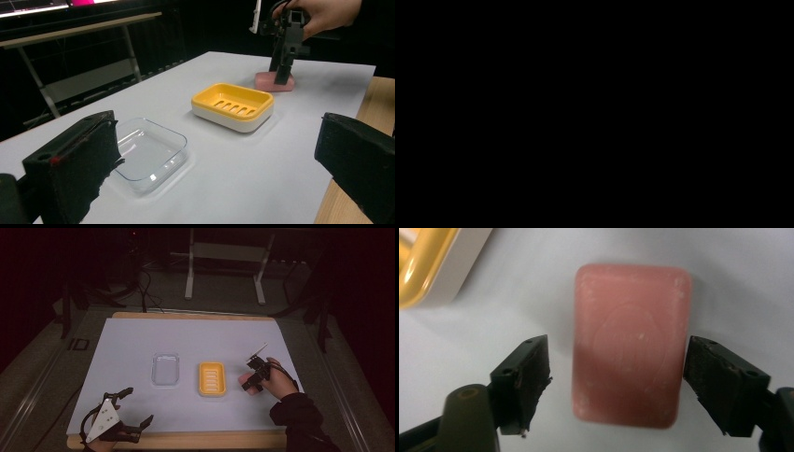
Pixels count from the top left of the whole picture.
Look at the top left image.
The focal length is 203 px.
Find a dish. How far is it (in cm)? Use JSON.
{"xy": [233, 105], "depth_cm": 38.1}
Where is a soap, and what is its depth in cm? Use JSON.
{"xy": [267, 83], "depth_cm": 42.2}
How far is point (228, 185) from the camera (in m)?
0.242
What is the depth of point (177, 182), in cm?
25.5
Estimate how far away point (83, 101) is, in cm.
197.9
